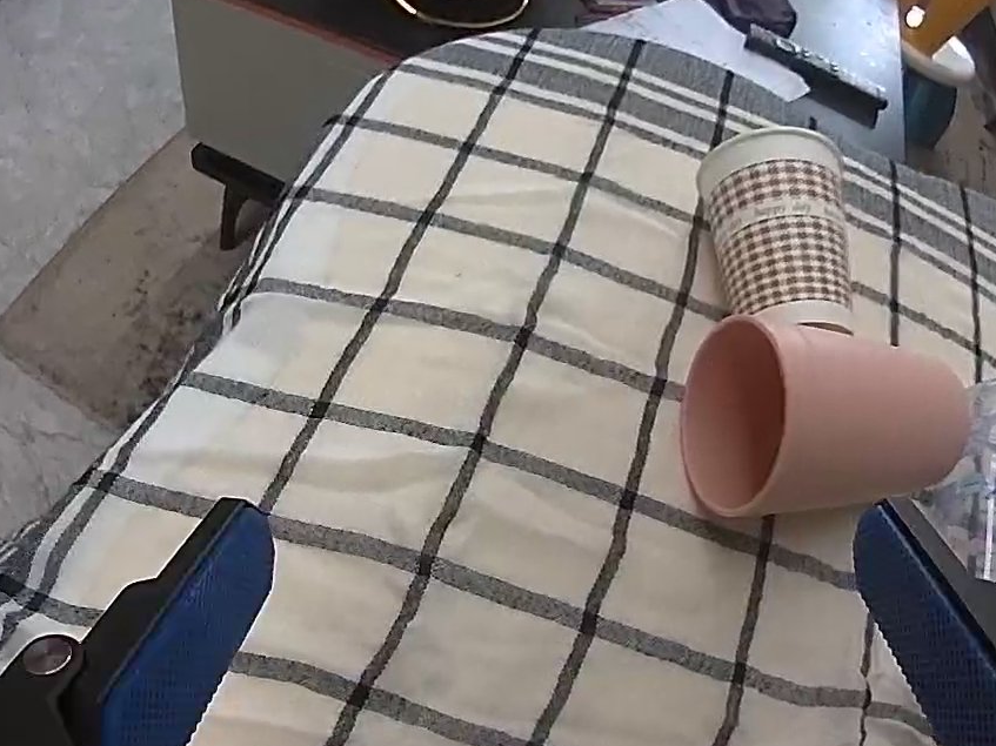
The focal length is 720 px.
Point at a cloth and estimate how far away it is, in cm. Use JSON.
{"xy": [535, 741], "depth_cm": 20.5}
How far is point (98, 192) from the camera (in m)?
0.850
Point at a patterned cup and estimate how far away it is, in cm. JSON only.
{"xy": [770, 186], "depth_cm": 30.4}
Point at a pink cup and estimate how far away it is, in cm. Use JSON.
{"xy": [796, 418], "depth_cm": 22.3}
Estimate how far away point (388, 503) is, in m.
0.241
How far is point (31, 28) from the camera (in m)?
1.004
